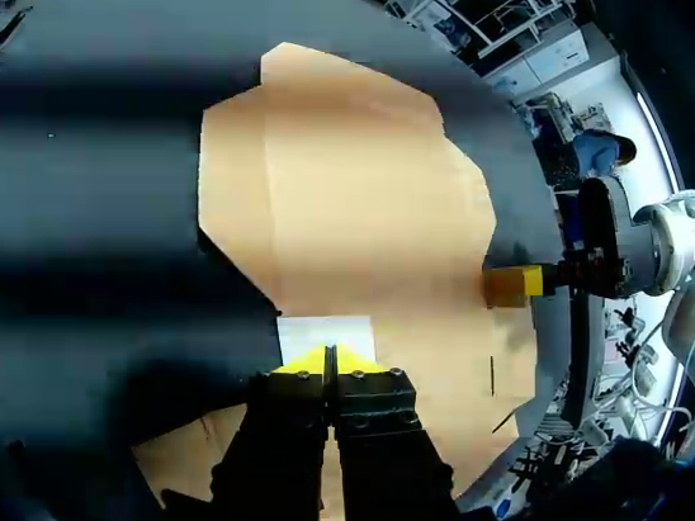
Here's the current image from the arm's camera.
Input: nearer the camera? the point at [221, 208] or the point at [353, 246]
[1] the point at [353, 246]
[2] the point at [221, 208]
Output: 2
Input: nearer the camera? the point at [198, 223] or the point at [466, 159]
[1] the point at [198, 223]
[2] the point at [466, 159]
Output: 1
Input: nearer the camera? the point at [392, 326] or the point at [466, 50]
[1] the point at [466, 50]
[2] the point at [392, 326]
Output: 2
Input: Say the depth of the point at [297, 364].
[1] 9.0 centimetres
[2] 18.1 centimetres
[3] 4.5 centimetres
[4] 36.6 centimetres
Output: 1
